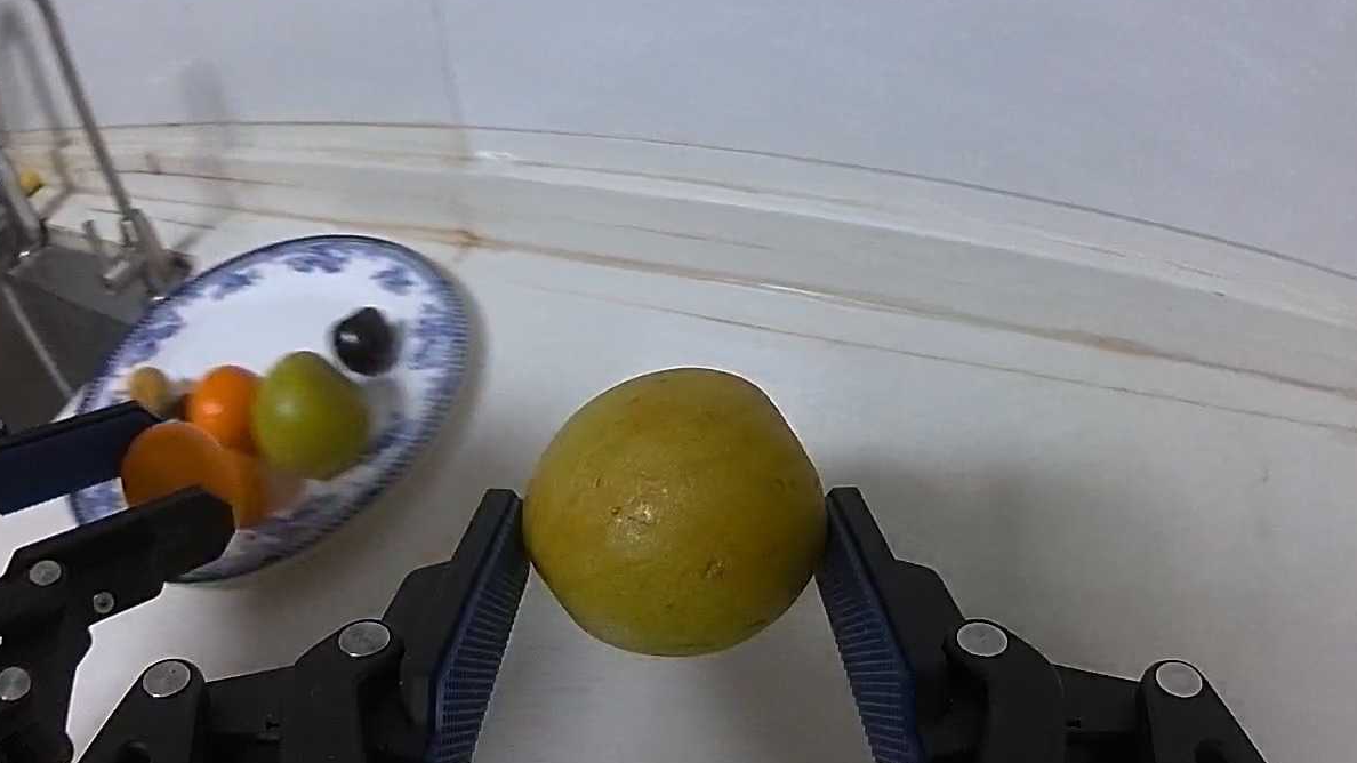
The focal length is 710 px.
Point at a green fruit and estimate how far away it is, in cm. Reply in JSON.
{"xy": [307, 412], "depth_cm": 23.0}
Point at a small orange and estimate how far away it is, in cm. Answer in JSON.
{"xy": [218, 402], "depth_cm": 24.0}
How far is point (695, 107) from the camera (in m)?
0.30
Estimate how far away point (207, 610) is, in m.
0.21
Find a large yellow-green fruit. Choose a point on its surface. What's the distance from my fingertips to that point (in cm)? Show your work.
Where the fingertips would meet: pixel (677, 507), depth ≈ 12.9 cm
Large yellow-green fruit: pixel (675, 509), depth ≈ 9.6 cm
Ahead = object depth − fingertip depth = 9.6 − 12.9 = -3.3 cm
Right of the fingertips ≈ -0.1 cm
Down from the fingertips ≈ -0.9 cm
Distance = √(ahead² + right² + down²) = √((-3.3)² + (-0.1)² + (-0.9)²) = 3.4 cm
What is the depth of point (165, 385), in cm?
27.2
